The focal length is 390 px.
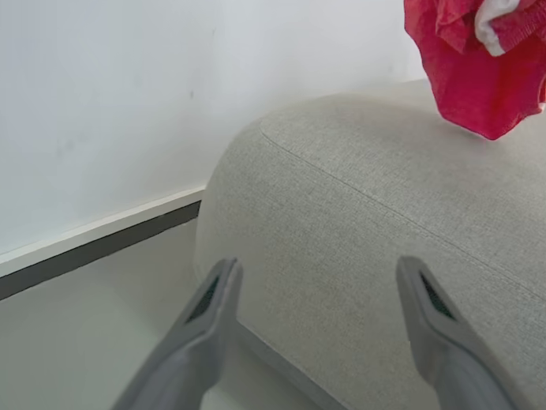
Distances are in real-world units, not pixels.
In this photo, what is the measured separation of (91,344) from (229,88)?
46.4 cm

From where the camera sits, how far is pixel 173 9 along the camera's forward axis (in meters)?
0.55

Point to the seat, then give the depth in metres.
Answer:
(514, 252), 0.303 metres

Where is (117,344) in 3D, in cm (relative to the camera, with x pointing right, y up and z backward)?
(-21.3, -19.2, -53.1)

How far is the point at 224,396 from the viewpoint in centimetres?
49.5

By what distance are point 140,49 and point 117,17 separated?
0.05 metres

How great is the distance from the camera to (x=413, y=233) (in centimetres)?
32.8

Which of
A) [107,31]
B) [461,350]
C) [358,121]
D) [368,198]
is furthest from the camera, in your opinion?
[107,31]

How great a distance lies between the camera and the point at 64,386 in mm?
467

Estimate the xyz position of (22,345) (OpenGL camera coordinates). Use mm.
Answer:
(-320, -180, -500)

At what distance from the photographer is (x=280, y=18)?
0.71 meters

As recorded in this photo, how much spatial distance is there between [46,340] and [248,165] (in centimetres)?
36.4

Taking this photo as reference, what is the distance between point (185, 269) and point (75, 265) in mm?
167

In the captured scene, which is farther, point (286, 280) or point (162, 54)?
point (162, 54)

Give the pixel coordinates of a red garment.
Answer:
(483, 39)

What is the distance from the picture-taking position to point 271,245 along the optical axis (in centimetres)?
39.5

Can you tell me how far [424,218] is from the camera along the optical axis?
33.2cm

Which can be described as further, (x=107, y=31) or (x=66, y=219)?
(x=66, y=219)

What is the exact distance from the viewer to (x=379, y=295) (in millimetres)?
334
